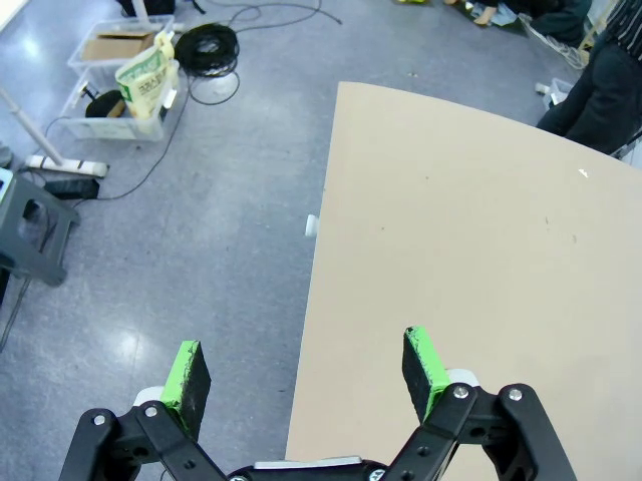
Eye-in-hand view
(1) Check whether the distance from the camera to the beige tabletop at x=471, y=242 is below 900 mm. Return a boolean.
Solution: true
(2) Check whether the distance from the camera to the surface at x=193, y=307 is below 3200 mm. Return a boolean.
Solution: true
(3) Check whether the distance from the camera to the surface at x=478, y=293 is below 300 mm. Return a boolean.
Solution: false
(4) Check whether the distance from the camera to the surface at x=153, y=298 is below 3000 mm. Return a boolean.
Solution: true
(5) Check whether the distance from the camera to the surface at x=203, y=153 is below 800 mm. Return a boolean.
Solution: false
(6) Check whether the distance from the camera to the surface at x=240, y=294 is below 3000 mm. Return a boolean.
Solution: true
